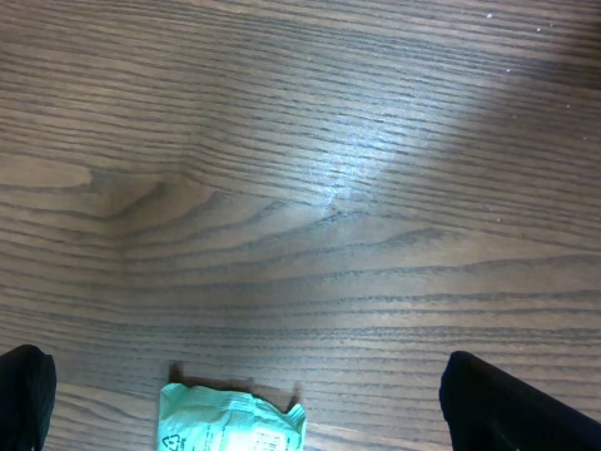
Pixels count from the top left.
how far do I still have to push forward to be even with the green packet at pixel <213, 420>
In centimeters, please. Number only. 7.3
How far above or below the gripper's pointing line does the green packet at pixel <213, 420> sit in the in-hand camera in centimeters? down by 11.0
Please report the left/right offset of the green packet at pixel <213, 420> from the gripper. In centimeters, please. left by 1.4
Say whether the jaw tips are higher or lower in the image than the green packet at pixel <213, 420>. higher
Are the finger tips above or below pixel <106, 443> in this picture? above
